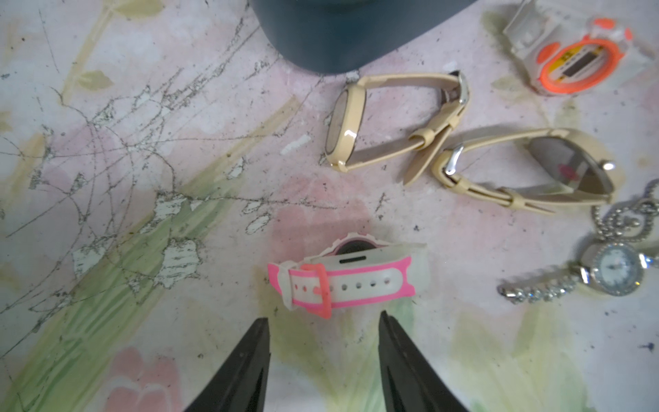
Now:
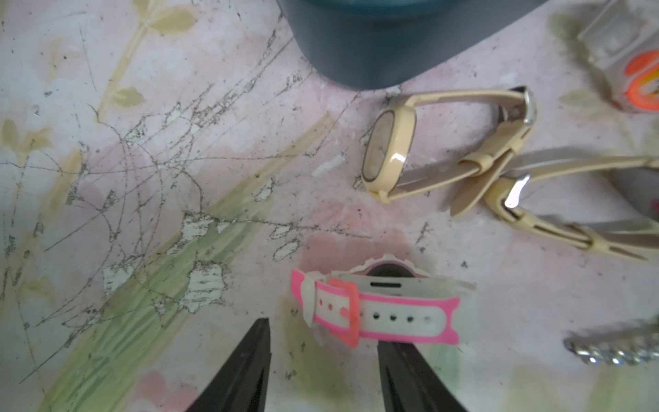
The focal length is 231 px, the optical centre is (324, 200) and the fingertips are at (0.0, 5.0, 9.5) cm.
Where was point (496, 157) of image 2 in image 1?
[437, 131]
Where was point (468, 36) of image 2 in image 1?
[414, 27]
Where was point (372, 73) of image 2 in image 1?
[332, 58]
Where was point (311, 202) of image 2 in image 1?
[281, 178]
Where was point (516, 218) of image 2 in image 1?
[454, 183]
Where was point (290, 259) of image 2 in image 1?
[262, 231]
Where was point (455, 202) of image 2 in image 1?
[407, 174]
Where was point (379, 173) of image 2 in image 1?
[336, 144]
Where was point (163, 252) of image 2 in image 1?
[136, 232]
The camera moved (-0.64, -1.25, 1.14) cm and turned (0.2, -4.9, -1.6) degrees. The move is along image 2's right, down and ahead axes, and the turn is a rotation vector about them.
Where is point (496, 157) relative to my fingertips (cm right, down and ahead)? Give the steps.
Match in image 1: (437, 131)
Lens distortion: small
Corrected for the turn = (437, 131) rotated by (-0.2, 4.9, 1.6) degrees = (464, 132)
Disparity in x = 464 - 496 = -32 px
Pixels from centre = 464 - 324 = 140 px
Depth = (focal length · move right - pixels from centre · move ahead) / disparity = (231 · (-0.64) - 140 · 1.14) / (-32) = (-147.84 - 159.6) / (-32) = -307.44 / (-32) = 9.6 cm
Right of the camera = (x - centre x) · depth / focal length = (496 - 324) · 9.6 / 231 = 7.1 cm
Down from the camera = (y - centre y) · depth / focal length = (157 - 200) · 9.6 / 231 = -1.8 cm
Offset = (right, down, depth) - fingertips = (7.1, -1.8, 9.6) - (0.0, 5.0, 9.5) = (7.1, -6.8, 0.1) cm
If I closed now, would that point be between the fingertips? no
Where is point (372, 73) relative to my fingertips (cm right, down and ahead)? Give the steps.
Match in image 1: (332, 58)
Lens distortion: small, but non-square pixels can throw off triangulation
Estimated depth ≈ 10.0 cm
Right of the camera ≈ 2.1 cm
Down from the camera ≈ -5.1 cm
Offset = (right, down, depth) - fingertips = (2.1, -5.1, 10.0) - (0.0, 5.0, 9.5) = (2.1, -10.1, 0.5) cm
If I closed now, would that point be between the fingertips? no
